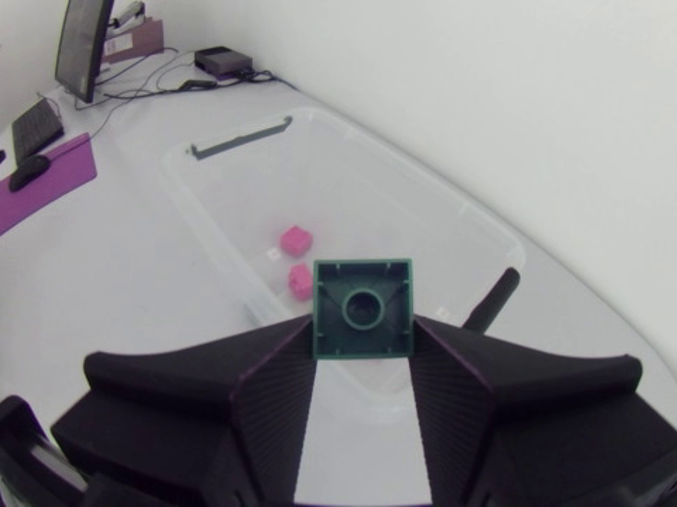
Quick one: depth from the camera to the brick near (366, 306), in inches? 4.1 inches
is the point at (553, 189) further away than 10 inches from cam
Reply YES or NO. YES
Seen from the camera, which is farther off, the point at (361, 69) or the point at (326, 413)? the point at (361, 69)
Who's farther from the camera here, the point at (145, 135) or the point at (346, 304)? the point at (145, 135)
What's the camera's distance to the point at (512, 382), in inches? 1.6 inches
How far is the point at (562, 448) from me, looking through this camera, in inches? 1.2 inches
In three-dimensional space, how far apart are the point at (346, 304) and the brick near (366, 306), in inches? 0.3 inches
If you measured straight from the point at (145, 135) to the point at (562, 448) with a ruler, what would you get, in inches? 30.4 inches
